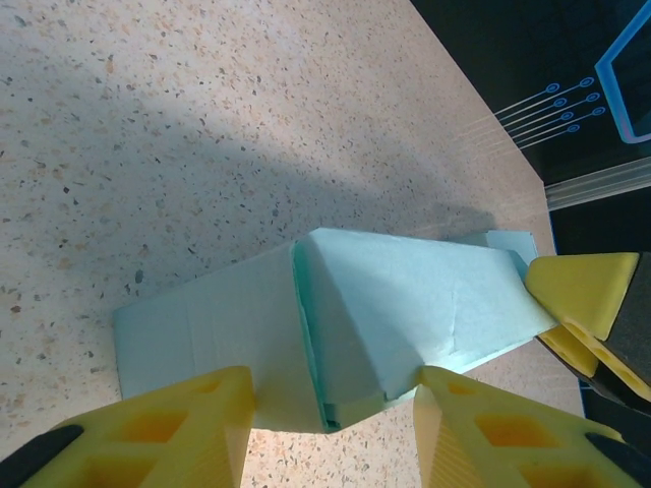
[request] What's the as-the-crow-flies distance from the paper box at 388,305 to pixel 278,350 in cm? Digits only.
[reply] 2.8
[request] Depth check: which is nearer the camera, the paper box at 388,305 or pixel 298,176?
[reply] paper box at 388,305
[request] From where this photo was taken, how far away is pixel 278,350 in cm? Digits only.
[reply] 9.3
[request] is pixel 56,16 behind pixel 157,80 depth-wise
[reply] no
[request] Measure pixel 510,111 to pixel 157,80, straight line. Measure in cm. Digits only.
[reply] 57.9
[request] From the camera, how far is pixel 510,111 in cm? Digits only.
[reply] 61.3
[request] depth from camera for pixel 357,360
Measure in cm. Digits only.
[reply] 8.4
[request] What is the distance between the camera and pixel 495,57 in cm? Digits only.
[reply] 52.6
